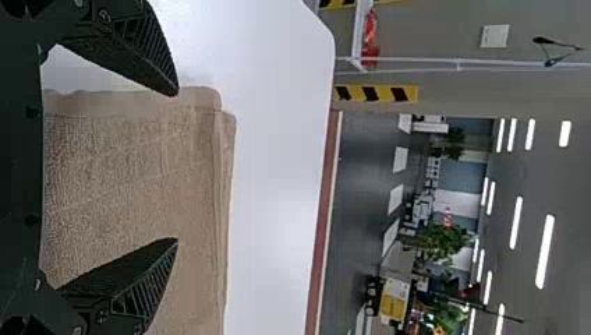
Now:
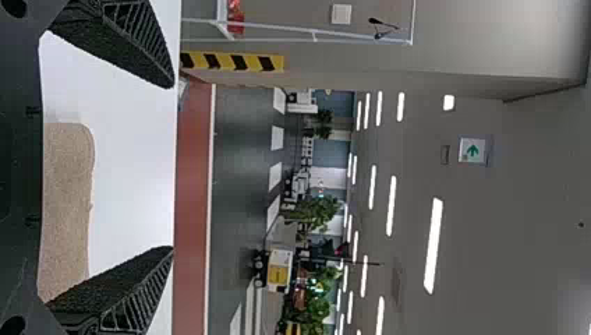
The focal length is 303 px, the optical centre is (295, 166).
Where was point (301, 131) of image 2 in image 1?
[427, 151]
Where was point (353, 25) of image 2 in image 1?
[510, 48]
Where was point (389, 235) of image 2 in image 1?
[540, 287]
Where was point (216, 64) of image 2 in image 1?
[347, 96]
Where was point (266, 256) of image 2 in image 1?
[381, 283]
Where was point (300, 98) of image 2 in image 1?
[428, 116]
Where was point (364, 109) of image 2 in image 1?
[509, 129]
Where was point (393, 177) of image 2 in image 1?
[550, 217]
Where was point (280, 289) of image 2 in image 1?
[393, 323]
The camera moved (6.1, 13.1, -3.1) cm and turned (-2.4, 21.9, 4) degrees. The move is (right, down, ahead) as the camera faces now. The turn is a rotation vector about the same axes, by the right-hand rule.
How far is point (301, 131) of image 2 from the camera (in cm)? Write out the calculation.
Same point in image 1: (427, 151)
Lens distortion: small
With the camera's turn undone = (427, 151) rotated by (2.4, -21.9, -4) degrees = (302, 135)
Parallax in y = 135 − 131 = 4 px, too small to triangulate
Depth ≈ 1095.2 cm
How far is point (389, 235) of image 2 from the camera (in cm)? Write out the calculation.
Same point in image 1: (540, 287)
Lens distortion: small
With the camera's turn undone = (540, 287) rotated by (2.4, -21.9, -4) degrees = (392, 241)
Parallax in y = 241 − 235 = 6 px, too small to triangulate
Depth ≈ 638.9 cm
